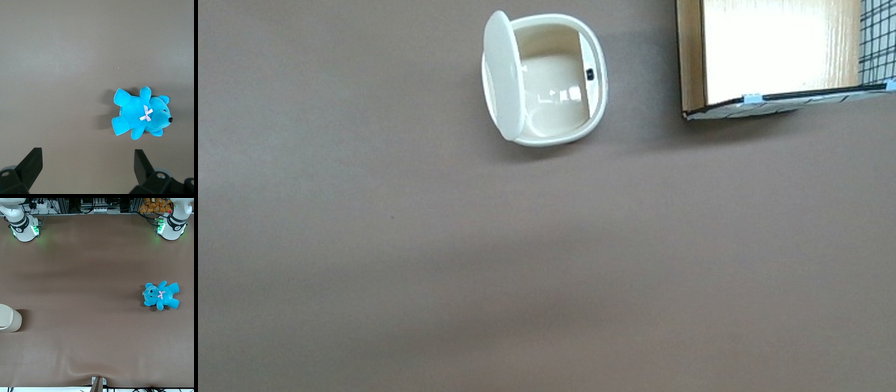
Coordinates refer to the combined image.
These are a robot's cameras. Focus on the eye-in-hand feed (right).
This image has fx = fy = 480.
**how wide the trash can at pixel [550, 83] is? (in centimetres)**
13.2 centimetres.

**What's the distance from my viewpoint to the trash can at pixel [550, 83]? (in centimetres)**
63.1 centimetres.

